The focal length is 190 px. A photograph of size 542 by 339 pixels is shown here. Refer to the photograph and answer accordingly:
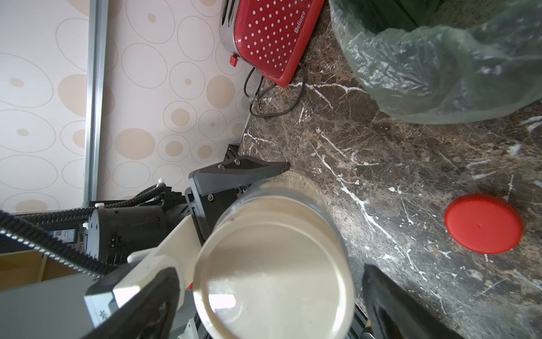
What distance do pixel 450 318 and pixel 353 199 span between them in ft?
0.687

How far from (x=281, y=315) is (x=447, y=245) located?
1.082 ft

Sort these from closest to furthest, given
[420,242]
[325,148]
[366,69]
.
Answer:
[366,69] → [420,242] → [325,148]

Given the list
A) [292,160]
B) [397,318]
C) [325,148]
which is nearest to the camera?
[397,318]

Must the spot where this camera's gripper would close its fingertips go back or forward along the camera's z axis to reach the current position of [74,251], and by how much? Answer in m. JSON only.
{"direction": "forward", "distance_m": 0.040}

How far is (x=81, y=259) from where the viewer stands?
0.137 metres

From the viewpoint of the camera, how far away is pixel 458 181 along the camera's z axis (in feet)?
0.919

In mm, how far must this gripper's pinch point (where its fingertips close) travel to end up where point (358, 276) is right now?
368

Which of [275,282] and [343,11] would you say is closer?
[275,282]

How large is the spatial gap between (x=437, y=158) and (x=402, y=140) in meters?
0.056

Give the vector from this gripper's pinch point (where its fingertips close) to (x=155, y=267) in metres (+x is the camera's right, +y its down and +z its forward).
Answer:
(-0.073, 0.008, 0.024)

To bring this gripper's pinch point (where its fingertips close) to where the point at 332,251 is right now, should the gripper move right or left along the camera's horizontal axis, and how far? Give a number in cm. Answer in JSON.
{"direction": "right", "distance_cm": 2.7}

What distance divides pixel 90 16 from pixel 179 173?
46.4 cm

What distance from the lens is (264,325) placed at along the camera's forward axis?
0.311ft

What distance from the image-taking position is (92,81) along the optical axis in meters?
0.452

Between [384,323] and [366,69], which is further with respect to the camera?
[366,69]

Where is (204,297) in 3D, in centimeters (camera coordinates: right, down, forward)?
(-3.3, 6.0, 9.5)

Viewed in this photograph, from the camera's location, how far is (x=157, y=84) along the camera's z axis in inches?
21.71

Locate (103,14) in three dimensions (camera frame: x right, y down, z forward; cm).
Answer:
(-35.8, -30.9, 40.6)

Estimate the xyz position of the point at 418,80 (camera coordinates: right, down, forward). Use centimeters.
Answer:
(10.2, -5.7, 13.0)

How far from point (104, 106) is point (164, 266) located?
58.1cm

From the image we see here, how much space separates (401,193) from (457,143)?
10.3cm

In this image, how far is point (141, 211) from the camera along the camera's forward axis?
212 millimetres

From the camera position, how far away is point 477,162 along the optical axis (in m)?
0.267

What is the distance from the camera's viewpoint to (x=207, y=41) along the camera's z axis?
0.562m

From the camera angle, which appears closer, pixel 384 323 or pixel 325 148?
pixel 384 323

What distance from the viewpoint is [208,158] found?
77.4cm
